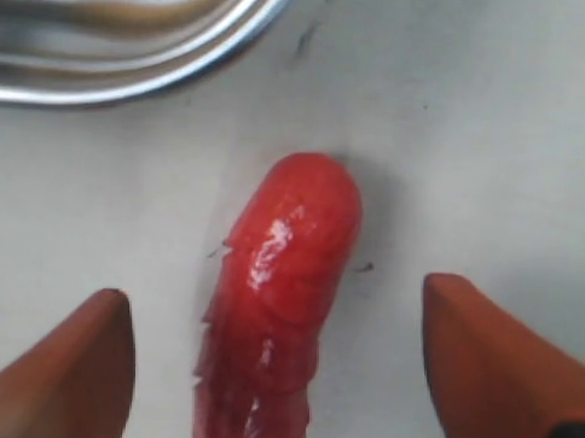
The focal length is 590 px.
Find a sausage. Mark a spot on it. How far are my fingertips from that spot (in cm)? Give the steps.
Where the fingertips would meet: pixel (282, 333), depth ≈ 12.0 cm
Sausage: pixel (278, 311), depth ≈ 12.7 cm
Forward = object depth - fingertip depth = 12.7 - 12.0 = 0.7 cm
Right of the fingertips ≈ -0.1 cm
Down from the fingertips ≈ -0.3 cm
Straight-line distance = √(forward² + right² + down²) = √(0.7² + (-0.1)² + (-0.3)²) = 0.8 cm
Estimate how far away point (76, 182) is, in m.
0.147
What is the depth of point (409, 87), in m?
0.142
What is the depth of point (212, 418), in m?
0.135
